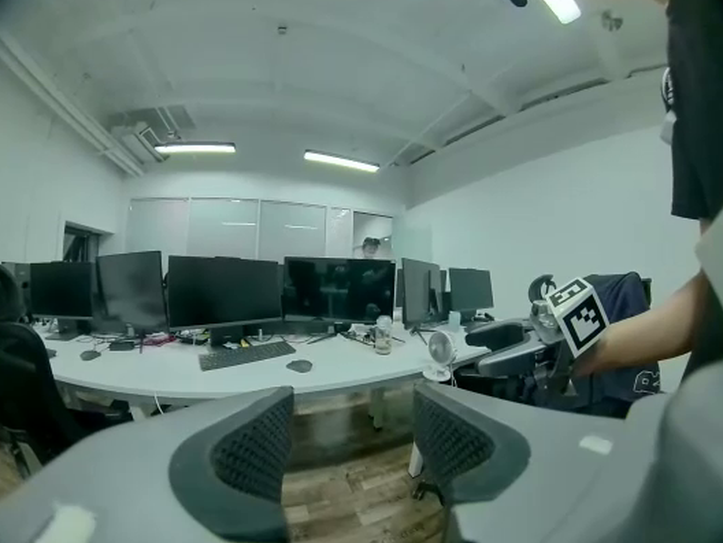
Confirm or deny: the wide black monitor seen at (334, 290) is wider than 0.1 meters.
Yes.

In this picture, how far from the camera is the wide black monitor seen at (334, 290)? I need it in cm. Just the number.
112.6

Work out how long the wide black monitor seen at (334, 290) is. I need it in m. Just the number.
0.612

